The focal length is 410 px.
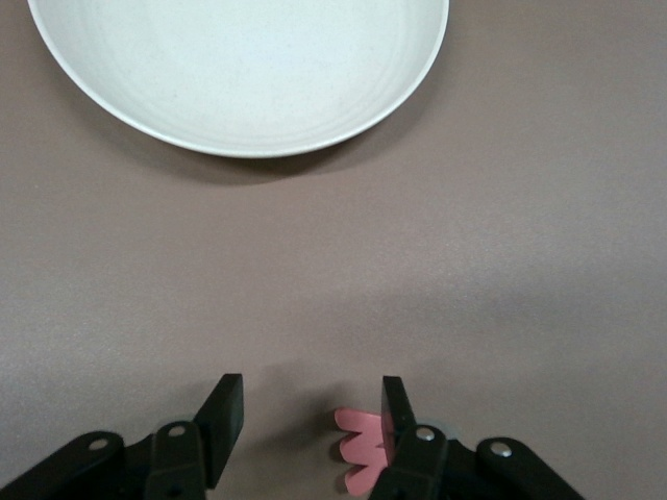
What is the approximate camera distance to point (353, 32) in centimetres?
22.2

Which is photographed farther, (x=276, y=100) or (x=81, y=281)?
(x=276, y=100)

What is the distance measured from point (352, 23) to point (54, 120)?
0.529ft

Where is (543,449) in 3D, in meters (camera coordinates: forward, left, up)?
(0.195, -0.101, -0.095)

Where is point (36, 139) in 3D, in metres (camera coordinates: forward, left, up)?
(0.190, 0.142, 0.055)

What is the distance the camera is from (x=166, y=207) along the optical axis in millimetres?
192

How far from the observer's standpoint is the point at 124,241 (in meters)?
0.187

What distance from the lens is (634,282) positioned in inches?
8.64

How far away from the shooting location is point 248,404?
18.1 centimetres

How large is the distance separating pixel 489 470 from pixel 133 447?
9.7 cm

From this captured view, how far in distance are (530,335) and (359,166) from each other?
124mm

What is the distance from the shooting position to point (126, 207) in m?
0.190

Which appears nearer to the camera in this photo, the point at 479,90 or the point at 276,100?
the point at 276,100

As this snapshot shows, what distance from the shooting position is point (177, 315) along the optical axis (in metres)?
0.184

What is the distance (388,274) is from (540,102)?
0.139 metres

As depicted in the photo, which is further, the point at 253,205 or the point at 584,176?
the point at 584,176

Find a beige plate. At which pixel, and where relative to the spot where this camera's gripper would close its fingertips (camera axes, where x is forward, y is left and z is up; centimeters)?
[397,94], offset (3.0, -4.0, 14.0)

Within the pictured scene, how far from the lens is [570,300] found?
0.212 m
